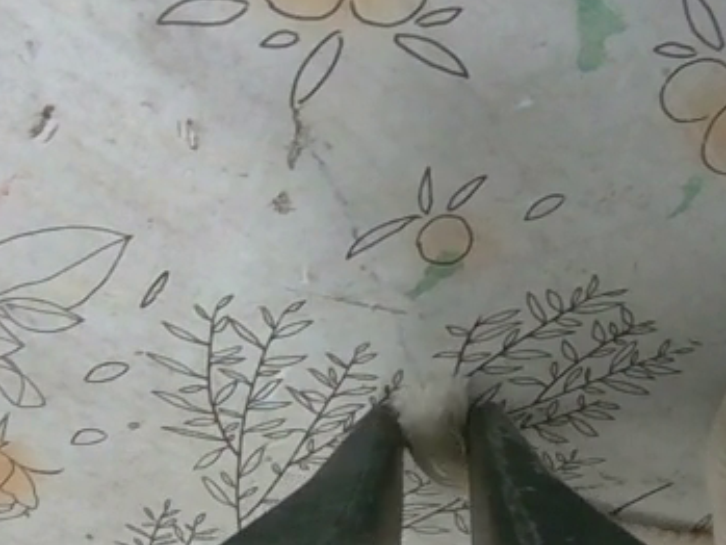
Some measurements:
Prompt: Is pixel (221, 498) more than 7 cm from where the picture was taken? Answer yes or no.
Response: yes

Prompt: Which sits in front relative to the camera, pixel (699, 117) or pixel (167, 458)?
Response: Pixel (699, 117) is closer to the camera.

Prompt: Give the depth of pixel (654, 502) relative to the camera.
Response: Its depth is about 16.2 cm.

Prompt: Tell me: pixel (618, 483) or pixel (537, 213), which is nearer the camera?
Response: Going with pixel (537, 213).

